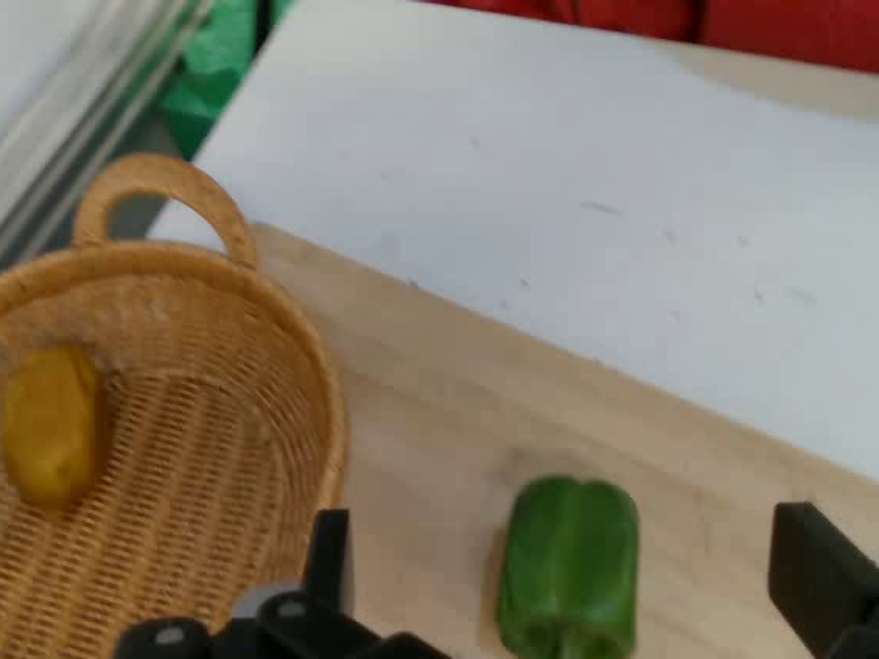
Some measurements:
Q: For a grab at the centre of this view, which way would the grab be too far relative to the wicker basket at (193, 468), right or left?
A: right
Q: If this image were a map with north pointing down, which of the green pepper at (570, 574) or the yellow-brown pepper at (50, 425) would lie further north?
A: the green pepper
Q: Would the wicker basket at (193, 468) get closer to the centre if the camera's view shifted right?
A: no
